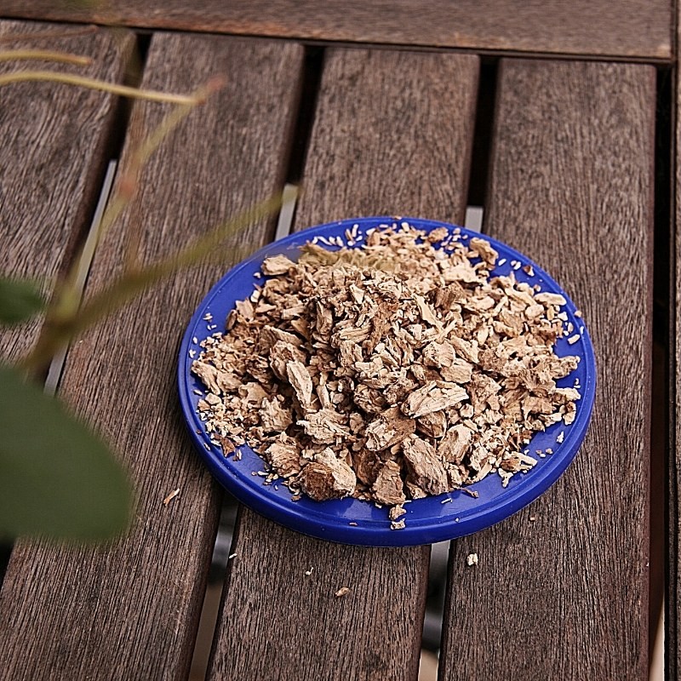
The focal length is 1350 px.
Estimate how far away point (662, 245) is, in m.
0.543
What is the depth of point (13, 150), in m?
0.562
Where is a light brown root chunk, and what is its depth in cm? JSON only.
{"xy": [327, 477], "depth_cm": 43.0}
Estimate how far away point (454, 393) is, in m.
0.438
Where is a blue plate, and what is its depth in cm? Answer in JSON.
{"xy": [365, 513], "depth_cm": 43.4}
